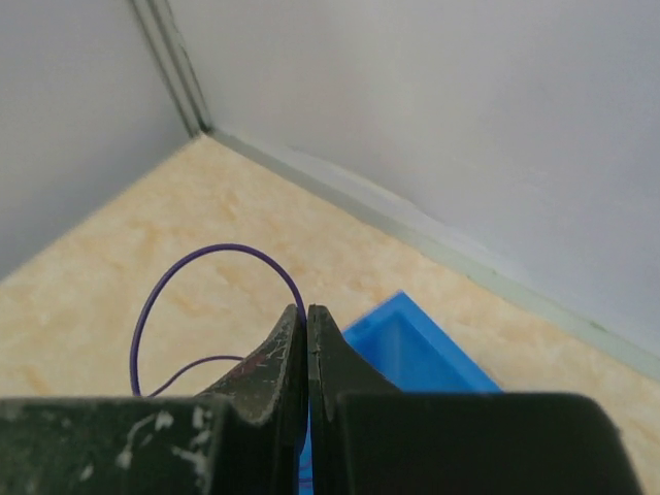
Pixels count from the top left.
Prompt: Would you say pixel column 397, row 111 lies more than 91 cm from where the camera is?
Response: no

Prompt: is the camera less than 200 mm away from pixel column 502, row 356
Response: no

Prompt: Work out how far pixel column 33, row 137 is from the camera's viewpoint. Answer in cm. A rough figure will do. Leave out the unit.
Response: 48

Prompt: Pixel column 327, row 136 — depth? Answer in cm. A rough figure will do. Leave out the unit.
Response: 49

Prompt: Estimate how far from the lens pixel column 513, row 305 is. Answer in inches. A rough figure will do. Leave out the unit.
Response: 15

